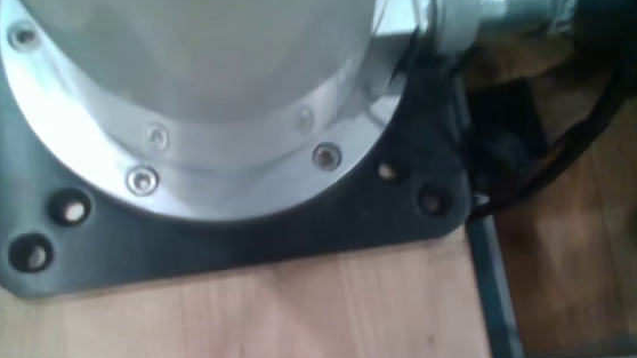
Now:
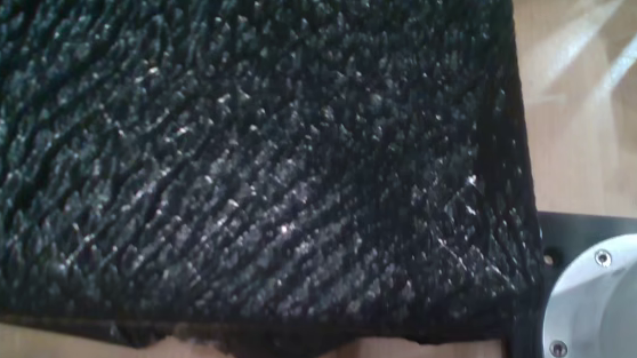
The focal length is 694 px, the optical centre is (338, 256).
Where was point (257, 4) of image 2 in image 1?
out of view
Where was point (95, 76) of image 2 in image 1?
out of view
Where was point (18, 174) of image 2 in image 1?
out of view
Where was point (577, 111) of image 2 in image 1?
out of view
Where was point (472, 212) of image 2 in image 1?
out of view
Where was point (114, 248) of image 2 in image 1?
out of view
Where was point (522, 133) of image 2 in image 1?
out of view
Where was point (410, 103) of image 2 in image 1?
out of view
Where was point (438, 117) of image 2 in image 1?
out of view
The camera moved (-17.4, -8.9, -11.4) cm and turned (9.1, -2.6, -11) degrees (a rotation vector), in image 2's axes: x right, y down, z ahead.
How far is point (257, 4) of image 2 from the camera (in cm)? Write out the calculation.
Same point in image 1: out of view, so can't triangulate
Depth by eye ≈ 27.9 cm
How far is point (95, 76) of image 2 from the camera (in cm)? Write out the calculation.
Same point in image 1: out of view, so can't triangulate
Depth by eye ≈ 25.5 cm
